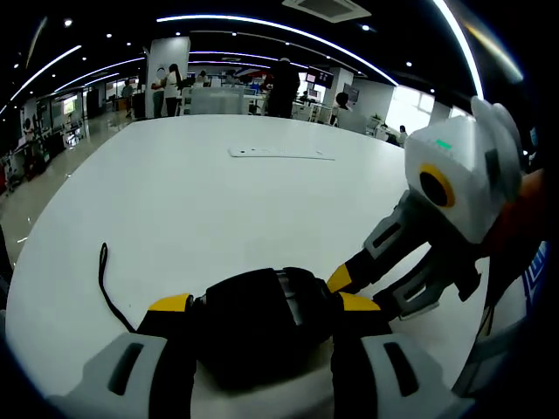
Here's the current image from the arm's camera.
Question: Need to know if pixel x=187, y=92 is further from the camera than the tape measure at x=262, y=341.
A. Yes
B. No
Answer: A.

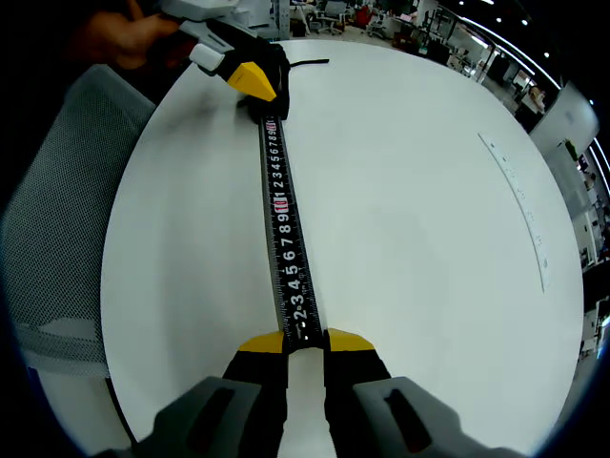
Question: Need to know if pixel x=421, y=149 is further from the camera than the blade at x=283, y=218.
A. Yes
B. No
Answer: A.

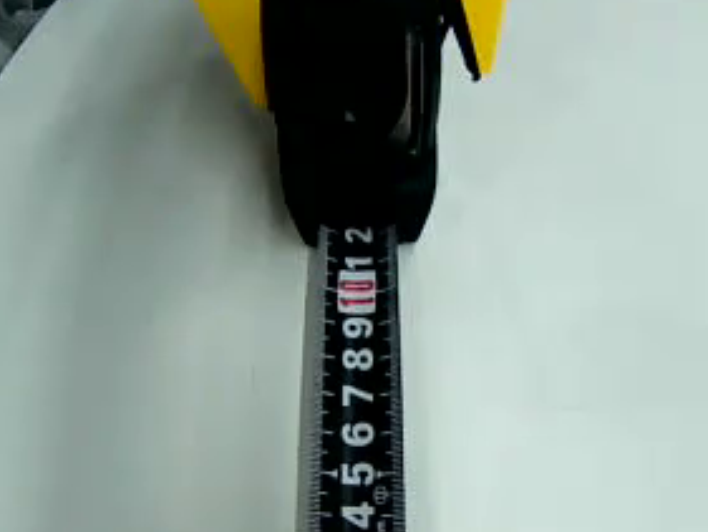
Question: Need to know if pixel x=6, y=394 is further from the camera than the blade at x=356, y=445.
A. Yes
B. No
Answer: A.

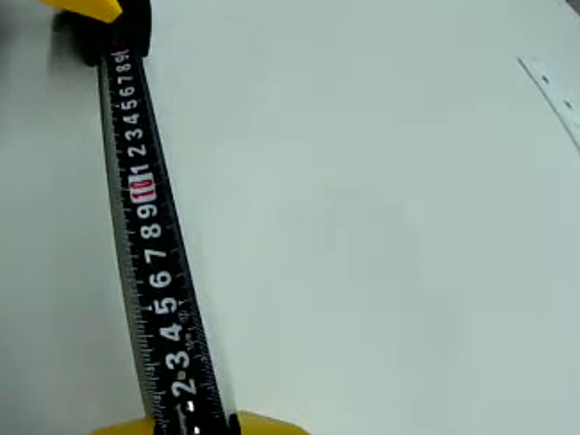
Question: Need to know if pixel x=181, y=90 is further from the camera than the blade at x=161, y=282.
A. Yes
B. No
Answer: A.

